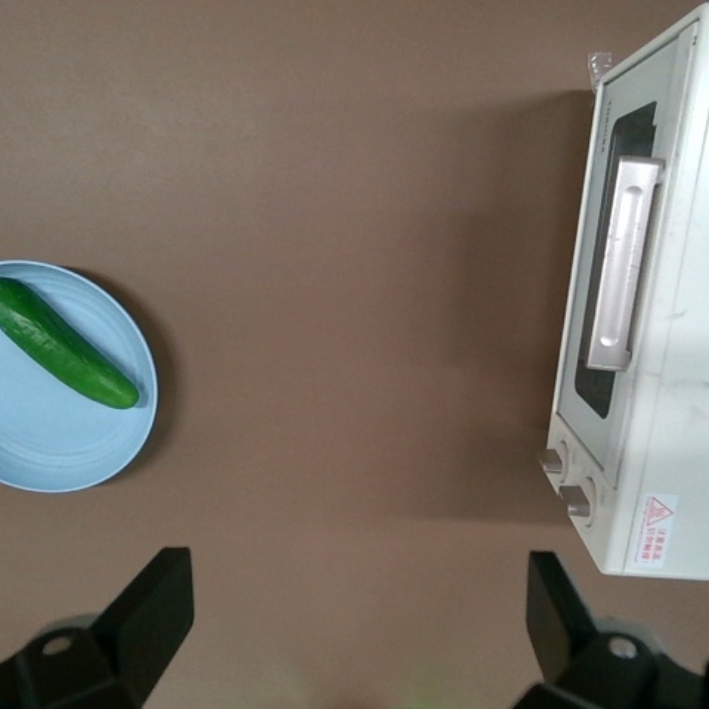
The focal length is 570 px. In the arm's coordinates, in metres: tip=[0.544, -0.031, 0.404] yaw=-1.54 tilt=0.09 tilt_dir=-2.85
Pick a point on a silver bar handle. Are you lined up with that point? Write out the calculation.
Silver bar handle: pixel (638, 173)
Going straight down, the gripper lands at: (388, 320)
Offset right in the picture ≈ 0.156 m
Offset up in the picture ≈ 0.116 m
Picture right, in the arm's axes = (cos(yaw), sin(yaw)) = (cos(-1.54), sin(-1.54)) = (0.031, -1.000)
Picture up, in the arm's axes = (-sin(yaw), cos(yaw)) = (1.000, 0.031)
Move = offset right × picture right + offset up × picture up = 0.156 × (0.031, -1.000) + 0.116 × (1.000, 0.031) = (0.121, -0.152) m
Target = tip + move = (0.544, -0.031) + (0.121, -0.152) = (0.665, -0.183) m
Distance to move = √(0.121² + (-0.152)²) = 0.194 m
Lined up (within 0.02 m)? 0.194 ≥ 0.02, so no
